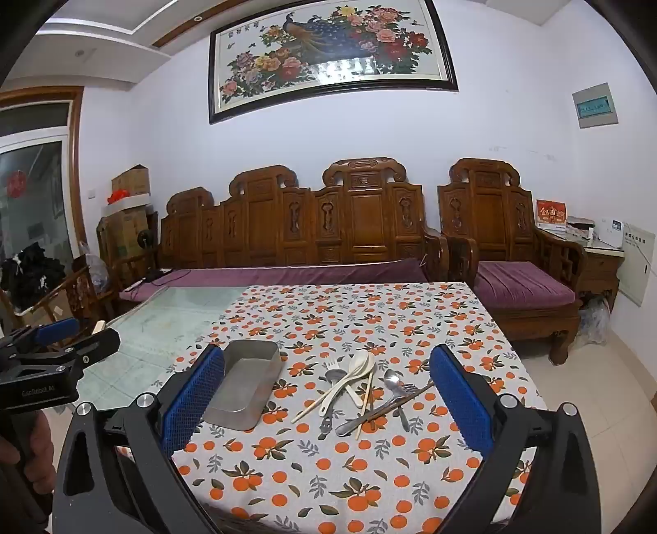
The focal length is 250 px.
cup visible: No
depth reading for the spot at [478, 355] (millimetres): 471
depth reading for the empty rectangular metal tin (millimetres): 472
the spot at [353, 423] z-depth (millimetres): 361
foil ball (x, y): No foil ball in view
